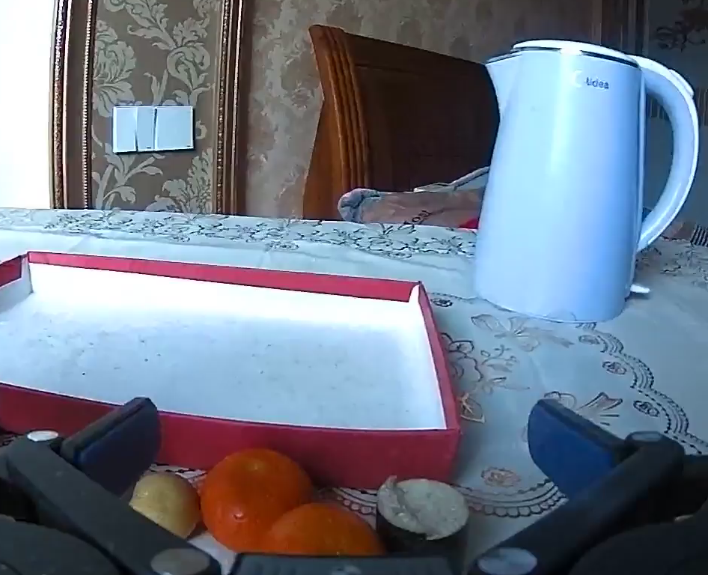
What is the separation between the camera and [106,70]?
36.44 inches

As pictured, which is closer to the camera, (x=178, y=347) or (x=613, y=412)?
(x=613, y=412)

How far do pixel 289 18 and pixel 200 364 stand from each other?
3.727ft

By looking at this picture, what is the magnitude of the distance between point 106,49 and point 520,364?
94.2 centimetres

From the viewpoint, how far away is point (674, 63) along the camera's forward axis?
9.921ft

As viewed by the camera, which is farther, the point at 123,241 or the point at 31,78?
the point at 31,78

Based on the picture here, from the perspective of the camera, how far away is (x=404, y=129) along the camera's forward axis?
1.440 metres

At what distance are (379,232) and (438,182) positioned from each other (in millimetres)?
861

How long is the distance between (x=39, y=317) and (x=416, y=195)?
41.31 inches

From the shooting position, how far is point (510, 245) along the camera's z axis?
1.536 ft

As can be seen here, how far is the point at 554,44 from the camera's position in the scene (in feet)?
1.365

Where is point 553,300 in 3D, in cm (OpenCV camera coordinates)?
(16.9, 1.2, 45.2)

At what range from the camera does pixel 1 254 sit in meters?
0.565

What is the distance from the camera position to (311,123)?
136.4 centimetres

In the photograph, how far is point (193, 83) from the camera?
106.3 cm

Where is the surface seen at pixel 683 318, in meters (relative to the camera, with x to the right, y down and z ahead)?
(0.303, 0.031, 0.450)

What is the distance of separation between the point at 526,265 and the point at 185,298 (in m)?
0.279

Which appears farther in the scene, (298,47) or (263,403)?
(298,47)

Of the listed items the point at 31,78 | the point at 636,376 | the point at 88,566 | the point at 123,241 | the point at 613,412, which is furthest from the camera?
the point at 31,78

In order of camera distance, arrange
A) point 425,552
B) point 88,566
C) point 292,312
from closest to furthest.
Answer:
1. point 88,566
2. point 425,552
3. point 292,312

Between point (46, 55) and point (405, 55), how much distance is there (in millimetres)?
975

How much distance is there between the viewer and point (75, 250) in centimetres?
60.1

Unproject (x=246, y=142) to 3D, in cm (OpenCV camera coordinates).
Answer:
(-24.6, -33.1, 123.4)
